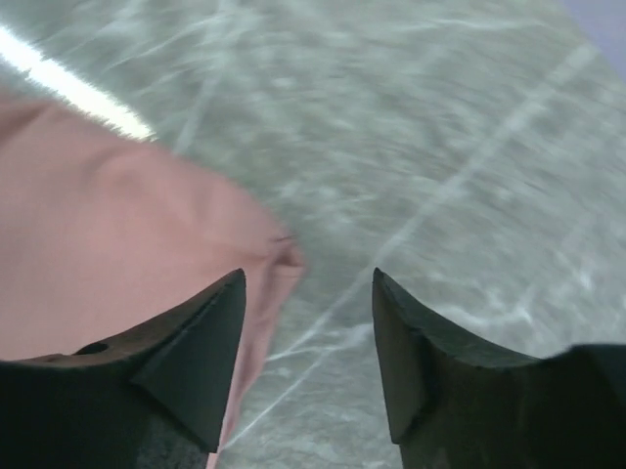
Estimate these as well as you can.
Query: depth of the surface at 475,21
Result: 25.0 centimetres
Query: depth of the t-shirt at pixel 118,245
Result: 18.9 centimetres
Query: depth of the surface at 353,63
Result: 22.9 centimetres
